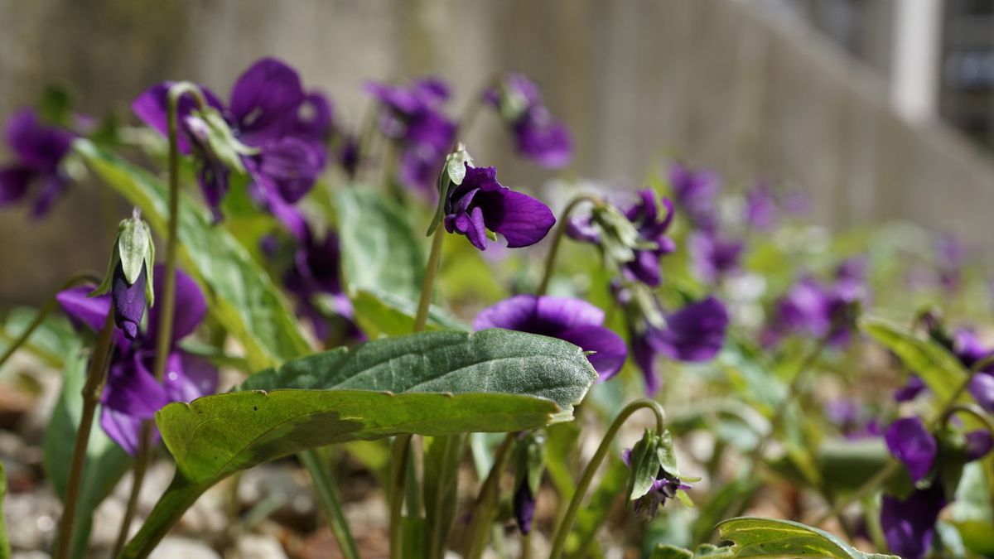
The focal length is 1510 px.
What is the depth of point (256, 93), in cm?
22.9
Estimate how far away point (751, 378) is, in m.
0.303
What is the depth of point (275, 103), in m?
0.230
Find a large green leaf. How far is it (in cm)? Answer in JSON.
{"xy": [367, 406], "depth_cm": 17.9}
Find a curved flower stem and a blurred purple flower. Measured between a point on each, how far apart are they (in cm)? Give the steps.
Curved flower stem: pixel (165, 288), depth ≈ 21.2 cm
Blurred purple flower: pixel (139, 359), depth ≈ 21.3 cm
Gap in the image plane ≈ 1.1 cm
Depth gap = 21.3 − 21.2 = 0.1 cm
Total distance = √(gap in the image plane² + depth gap²) = √(1.1² + 0.1²) = 1.1 cm
